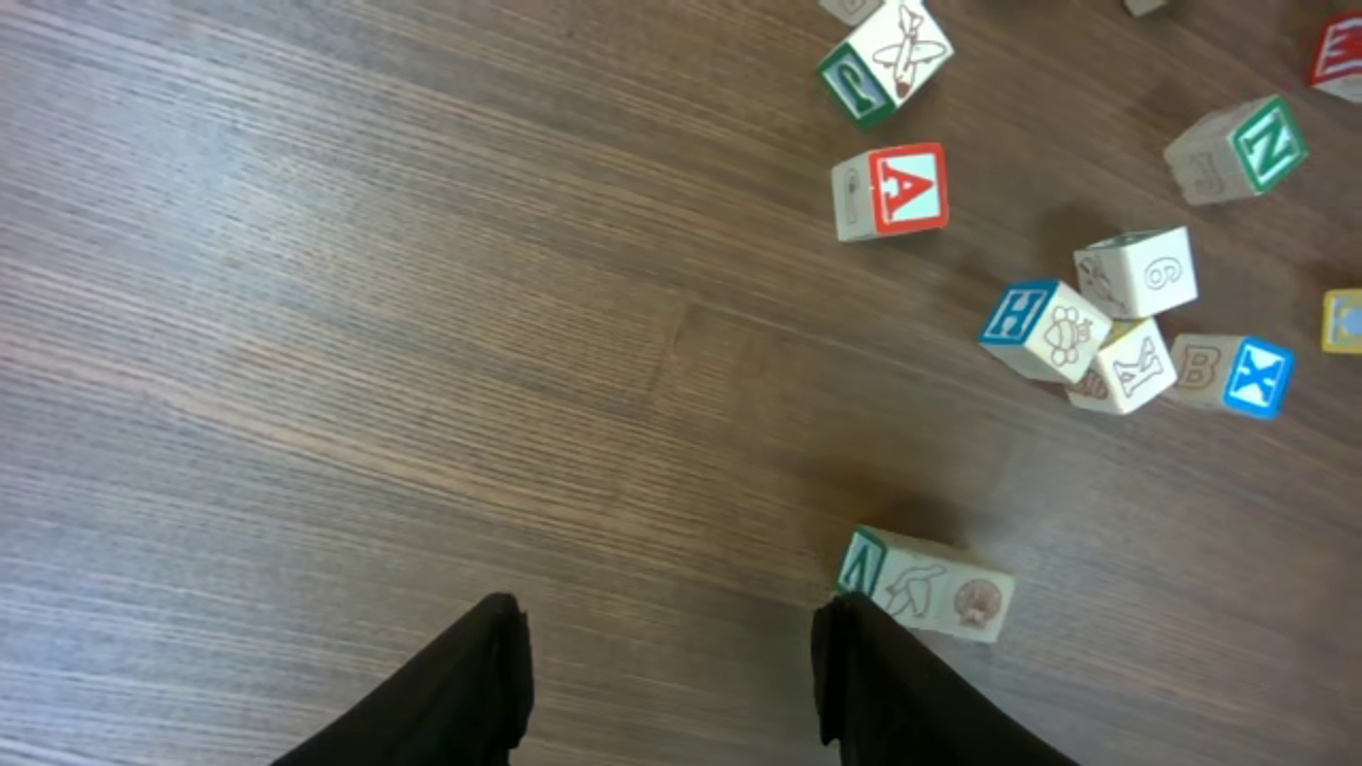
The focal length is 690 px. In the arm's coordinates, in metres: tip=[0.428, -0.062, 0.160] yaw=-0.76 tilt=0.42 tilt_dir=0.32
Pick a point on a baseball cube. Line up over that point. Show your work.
Baseball cube: at (924, 581)
Where the gripper would land: (586, 435)
Error right in the image ≈ 0.127 m
Error up in the image ≈ -0.055 m
Image right, in the arm's axes = (cos(yaw), sin(yaw)) = (cos(-0.76), sin(-0.76)) = (0.725, -0.689)
Image up, in the arm's axes = (-sin(yaw), cos(yaw)) = (0.689, 0.725)
Move = error right × image right + error up × image up = 0.127 × (0.725, -0.689) + (-0.055) × (0.689, 0.725) = (0.054, -0.127) m
New position = tip + move = (0.428, -0.062) + (0.054, -0.127) = (0.482, -0.189) m
Length of the move = √(0.054² + (-0.127)²) = 0.138 m
Lined up before moving (within 0.02 m)? 0.138 ≥ 0.02, so no
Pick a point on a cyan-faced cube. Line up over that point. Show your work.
Cyan-faced cube: at (1048, 328)
Where the gripper would land: (586, 435)
Error right in the image ≈ 0.174 m
Error up in the image ≈ 0.043 m
Image right, in the arm's axes = (cos(yaw), sin(yaw)) = (cos(-0.76), sin(-0.76)) = (0.725, -0.689)
Image up, in the arm's axes = (-sin(yaw), cos(yaw)) = (0.689, 0.725)
Move = error right × image right + error up × image up = 0.174 × (0.725, -0.689) + 0.043 × (0.689, 0.725) = (0.156, -0.089) m
New position = tip + move = (0.428, -0.062) + (0.156, -0.089) = (0.584, -0.151) m
Length of the move = √(0.156² + (-0.089)²) = 0.180 m
Lined up before moving (within 0.02 m)? 0.180 ≥ 0.02, so no
